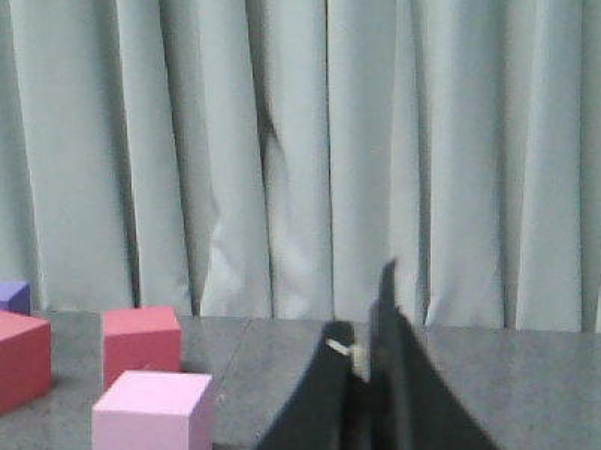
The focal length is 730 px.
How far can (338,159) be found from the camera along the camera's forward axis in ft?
2.58

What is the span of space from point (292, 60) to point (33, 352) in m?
0.37

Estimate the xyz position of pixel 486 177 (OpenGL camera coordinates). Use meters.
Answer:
(0.200, 0.051, -0.780)

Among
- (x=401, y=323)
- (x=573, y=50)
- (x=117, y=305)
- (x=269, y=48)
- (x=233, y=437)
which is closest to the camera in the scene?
(x=401, y=323)

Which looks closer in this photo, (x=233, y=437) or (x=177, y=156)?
(x=233, y=437)

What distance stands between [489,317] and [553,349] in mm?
80

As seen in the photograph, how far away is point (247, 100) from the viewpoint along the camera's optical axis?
2.595ft

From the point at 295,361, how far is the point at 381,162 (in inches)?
9.12

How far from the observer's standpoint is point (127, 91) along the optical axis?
2.596ft

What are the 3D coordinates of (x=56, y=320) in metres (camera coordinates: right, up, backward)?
(-0.260, -0.101, -0.823)

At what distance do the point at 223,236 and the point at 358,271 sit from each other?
15.4 cm

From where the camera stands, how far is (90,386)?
662mm

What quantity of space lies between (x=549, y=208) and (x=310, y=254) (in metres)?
0.27

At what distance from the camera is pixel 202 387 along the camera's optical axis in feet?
1.70

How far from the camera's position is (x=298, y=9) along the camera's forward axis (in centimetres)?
75.5

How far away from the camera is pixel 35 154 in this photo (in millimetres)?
809

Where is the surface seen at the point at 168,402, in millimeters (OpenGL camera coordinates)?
(-84, -114, -494)

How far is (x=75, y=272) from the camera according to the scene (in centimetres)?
84.3

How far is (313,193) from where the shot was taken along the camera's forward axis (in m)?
0.80

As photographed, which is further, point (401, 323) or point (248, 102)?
point (248, 102)

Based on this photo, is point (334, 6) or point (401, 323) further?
point (334, 6)

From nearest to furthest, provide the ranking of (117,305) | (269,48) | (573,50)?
1. (573,50)
2. (269,48)
3. (117,305)

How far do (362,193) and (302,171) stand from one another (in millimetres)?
70
